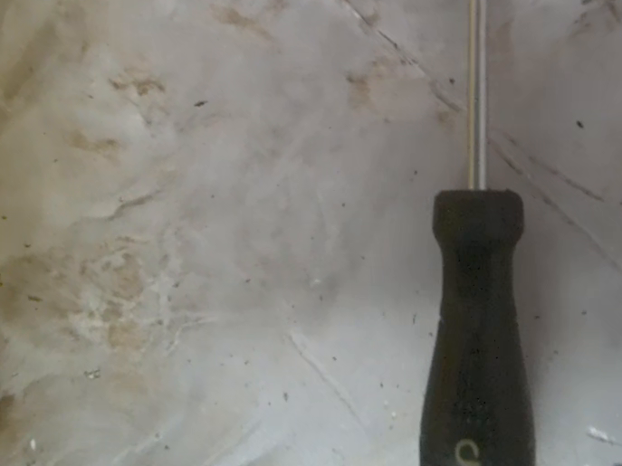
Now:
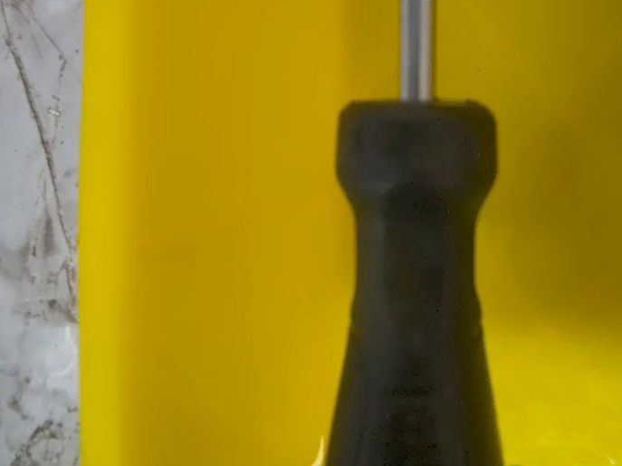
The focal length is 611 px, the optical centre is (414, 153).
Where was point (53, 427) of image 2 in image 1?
out of view
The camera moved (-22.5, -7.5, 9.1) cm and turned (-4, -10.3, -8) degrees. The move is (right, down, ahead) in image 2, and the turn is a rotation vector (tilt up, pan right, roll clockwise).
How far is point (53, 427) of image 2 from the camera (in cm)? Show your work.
Match in image 1: out of view, so can't triangulate
Depth ≈ 20.3 cm
